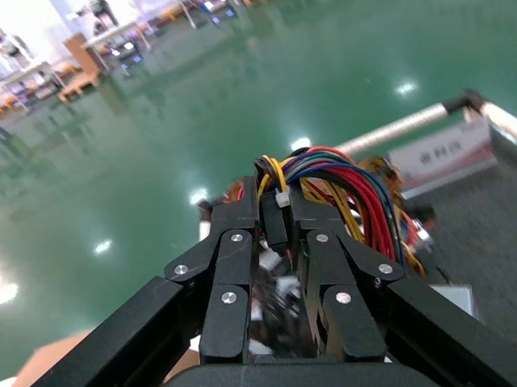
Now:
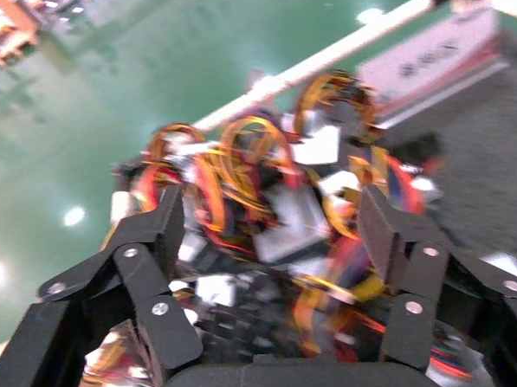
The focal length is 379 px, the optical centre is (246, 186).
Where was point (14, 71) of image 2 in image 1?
[72, 107]
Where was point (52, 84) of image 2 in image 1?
[105, 122]
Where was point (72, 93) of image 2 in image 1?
[122, 133]
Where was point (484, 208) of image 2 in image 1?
[471, 259]
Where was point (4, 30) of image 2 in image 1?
[70, 71]
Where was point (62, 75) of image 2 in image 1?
[115, 115]
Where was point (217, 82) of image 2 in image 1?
[258, 138]
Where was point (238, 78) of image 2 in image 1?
[280, 138]
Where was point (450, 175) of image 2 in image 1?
[450, 234]
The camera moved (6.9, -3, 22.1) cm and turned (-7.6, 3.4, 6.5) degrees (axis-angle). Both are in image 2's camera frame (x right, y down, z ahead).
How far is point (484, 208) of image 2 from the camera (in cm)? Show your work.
Same point in image 1: (471, 259)
Lens distortion: small
Corrected for the turn = (471, 259) rotated by (7.6, -3.4, -6.5) degrees = (443, 183)
Disparity in x = 443 − 484 = -41 px
Pixels from centre = 443 − 246 = 197 px
Depth = (focal length × move right − pixels from centre × move ahead) / disparity = (379 × 6.9 − 197 × 22.1) / (-41) = (2615.1 − 4353.7) / (-41) = -1738.6 / (-41) = 42.4 cm
